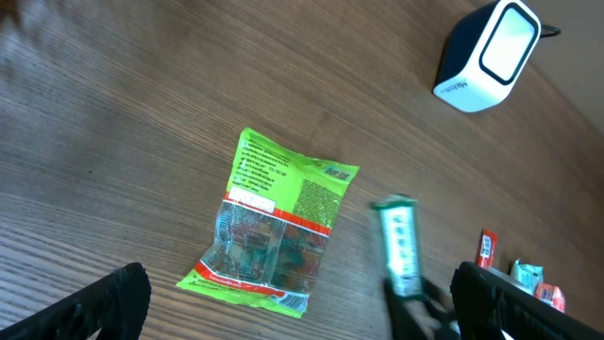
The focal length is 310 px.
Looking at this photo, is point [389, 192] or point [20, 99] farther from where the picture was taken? point [389, 192]
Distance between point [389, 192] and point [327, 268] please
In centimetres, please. 12.6
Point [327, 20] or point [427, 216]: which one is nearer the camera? point [327, 20]
